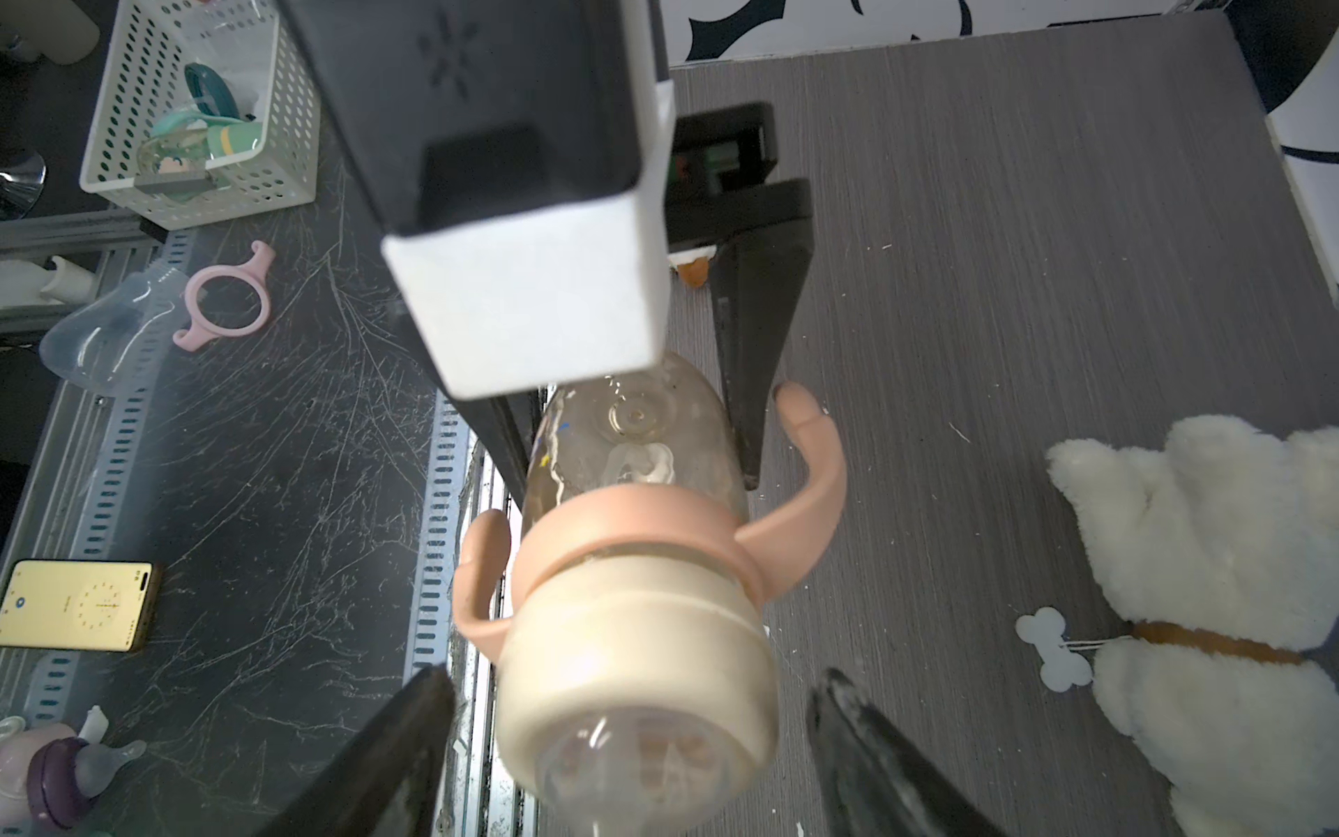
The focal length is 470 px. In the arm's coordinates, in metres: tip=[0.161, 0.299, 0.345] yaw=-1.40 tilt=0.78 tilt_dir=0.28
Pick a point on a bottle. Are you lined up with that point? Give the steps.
Bottle: at (630, 649)
Where the gripper would land if lowered straight down: (647, 690)
Error right in the picture ≈ -0.001 m
Error up in the picture ≈ 0.009 m
Picture right, in the arm's axes = (cos(yaw), sin(yaw)) = (cos(-1.40), sin(-1.40)) = (0.170, -0.985)
Picture up, in the arm's axes = (-sin(yaw), cos(yaw)) = (0.985, 0.170)
Move = error right × picture right + error up × picture up = -0.001 × (0.170, -0.985) + 0.009 × (0.985, 0.170) = (0.009, 0.003) m
Target = tip + move = (0.161, 0.299) + (0.009, 0.003) = (0.170, 0.302) m
Length of the move = √(0.009² + 0.003²) = 0.009 m
Lined up (within 0.02 m)? 0.009 < 0.02, so yes
